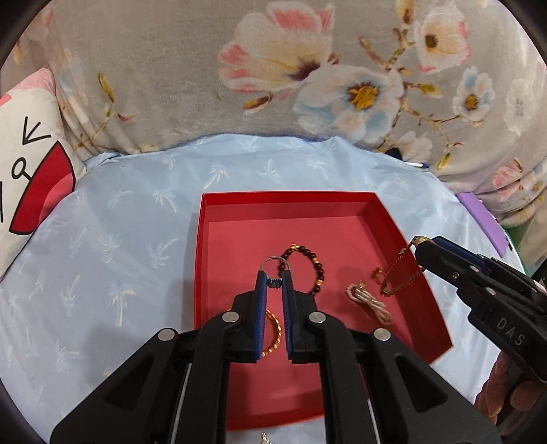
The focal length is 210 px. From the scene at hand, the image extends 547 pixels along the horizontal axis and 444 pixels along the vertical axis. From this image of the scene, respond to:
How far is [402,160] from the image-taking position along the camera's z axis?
0.448m

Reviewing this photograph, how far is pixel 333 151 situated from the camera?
382 millimetres

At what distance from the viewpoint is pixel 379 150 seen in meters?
0.446

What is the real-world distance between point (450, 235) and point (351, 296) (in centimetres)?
30.1

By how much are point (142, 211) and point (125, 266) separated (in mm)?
87

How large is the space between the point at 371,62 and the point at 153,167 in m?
0.419

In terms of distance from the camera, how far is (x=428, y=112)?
0.326 meters

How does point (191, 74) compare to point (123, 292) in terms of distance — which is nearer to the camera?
point (123, 292)

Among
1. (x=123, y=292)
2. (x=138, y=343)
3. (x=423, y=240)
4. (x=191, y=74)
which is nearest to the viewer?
(x=423, y=240)

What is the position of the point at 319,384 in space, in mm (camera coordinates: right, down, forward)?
(44, 154, 152)

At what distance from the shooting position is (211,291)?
0.207m

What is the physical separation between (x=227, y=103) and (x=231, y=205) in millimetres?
204

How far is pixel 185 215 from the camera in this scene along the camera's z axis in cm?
26.7

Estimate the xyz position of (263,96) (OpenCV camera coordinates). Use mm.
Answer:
(-17, -219, 322)

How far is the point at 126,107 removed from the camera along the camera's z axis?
27.6 cm

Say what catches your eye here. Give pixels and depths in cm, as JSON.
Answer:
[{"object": "red tray", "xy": [385, 234], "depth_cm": 26.3}, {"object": "pale blue palm-print cloth", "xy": [113, 246], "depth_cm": 21.5}]

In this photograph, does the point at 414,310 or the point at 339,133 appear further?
the point at 339,133

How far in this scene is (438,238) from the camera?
0.129 meters
